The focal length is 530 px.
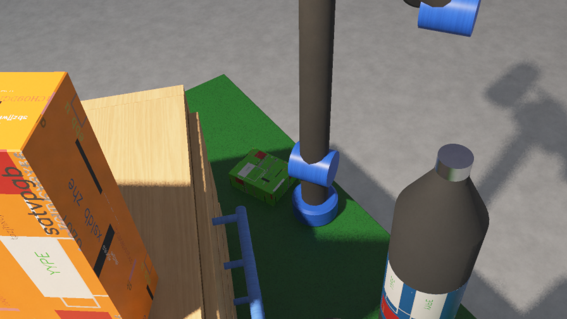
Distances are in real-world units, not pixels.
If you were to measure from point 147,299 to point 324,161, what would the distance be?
355mm

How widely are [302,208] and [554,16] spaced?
7.540ft

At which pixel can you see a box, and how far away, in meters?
(261, 176), 0.824 meters

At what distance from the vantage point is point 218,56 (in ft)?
8.079

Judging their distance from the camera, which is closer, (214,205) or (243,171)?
(214,205)

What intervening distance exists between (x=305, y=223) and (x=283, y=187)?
0.241ft

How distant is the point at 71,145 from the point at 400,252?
1.117 ft

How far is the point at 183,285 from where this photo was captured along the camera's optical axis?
428 millimetres

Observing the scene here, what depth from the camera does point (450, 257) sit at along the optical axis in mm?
483

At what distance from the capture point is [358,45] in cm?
245.4

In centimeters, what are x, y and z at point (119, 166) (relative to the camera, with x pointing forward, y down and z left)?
(52.5, 0.7, 16.4)

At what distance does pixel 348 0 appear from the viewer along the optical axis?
107.82 inches

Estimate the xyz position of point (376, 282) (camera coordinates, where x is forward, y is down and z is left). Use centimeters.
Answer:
(71.7, 16.8, -12.7)

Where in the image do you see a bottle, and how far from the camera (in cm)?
[434,240], 47.5 cm

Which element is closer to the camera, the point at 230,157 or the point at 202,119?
the point at 230,157

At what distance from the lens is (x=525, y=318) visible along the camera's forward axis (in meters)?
1.493

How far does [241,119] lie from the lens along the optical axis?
3.162 ft

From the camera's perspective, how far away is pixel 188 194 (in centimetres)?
49.4

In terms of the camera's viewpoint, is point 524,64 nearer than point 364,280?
No
